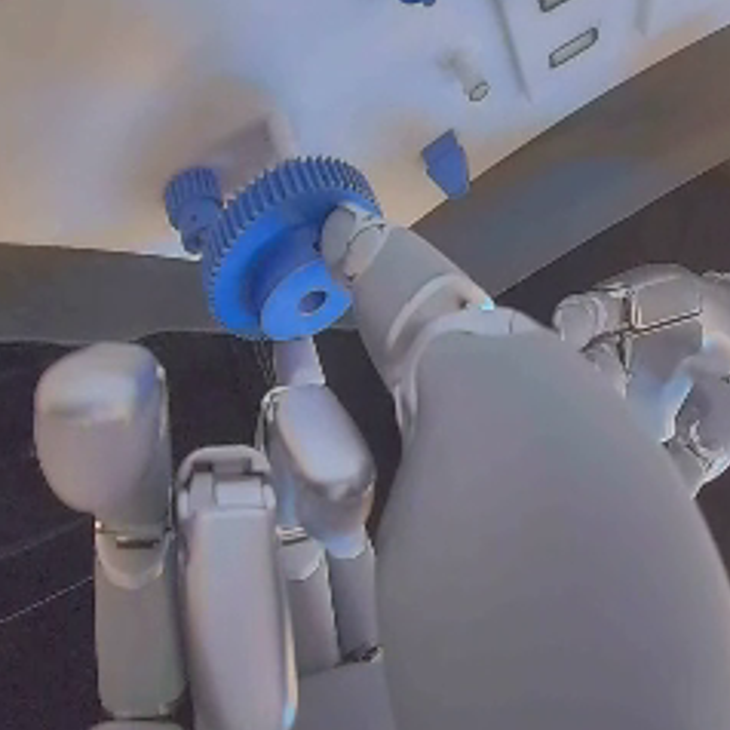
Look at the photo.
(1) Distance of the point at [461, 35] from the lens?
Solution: Maybe 5.6 inches.
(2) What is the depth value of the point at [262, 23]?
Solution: The depth is 4.3 inches.
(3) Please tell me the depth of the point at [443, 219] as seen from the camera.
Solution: Looks like 11.8 inches.
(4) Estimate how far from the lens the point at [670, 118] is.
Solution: The camera is 10.6 inches from the point at [670, 118].
